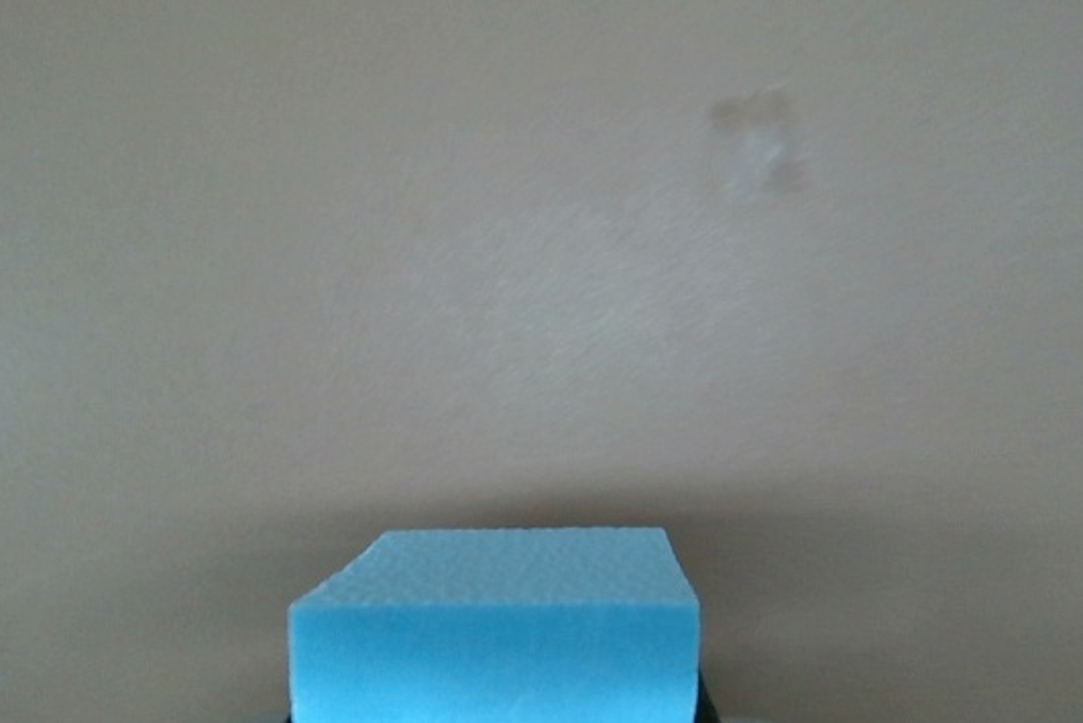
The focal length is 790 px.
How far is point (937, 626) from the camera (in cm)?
19.2
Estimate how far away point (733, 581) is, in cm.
19.4
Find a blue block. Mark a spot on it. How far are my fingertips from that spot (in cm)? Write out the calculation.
Where the fingertips would meet: pixel (516, 673), depth ≈ 16.4 cm
Blue block: pixel (493, 681), depth ≈ 11.0 cm
Forward = object depth - fingertip depth = 11.0 - 16.4 = -5.4 cm
Right of the fingertips ≈ 0.0 cm
Down from the fingertips ≈ -2.0 cm
Total distance = √(forward² + right² + down²) = √((-5.4)² + 0.0² + (-2.0)²) = 5.8 cm
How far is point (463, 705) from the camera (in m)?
0.11
